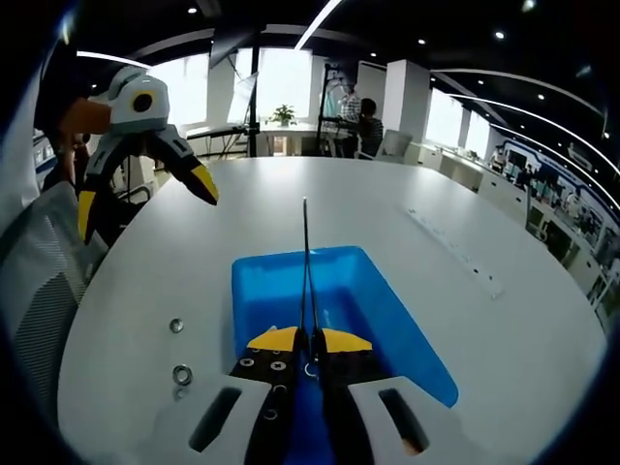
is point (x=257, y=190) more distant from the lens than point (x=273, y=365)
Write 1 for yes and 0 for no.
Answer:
1
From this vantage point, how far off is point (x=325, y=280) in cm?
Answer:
20.4 cm
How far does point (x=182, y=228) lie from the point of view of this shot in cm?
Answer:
29.2 cm
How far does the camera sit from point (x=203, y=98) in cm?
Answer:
307.2 cm
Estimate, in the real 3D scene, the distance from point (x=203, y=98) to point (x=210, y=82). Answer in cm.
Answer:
36.8 cm
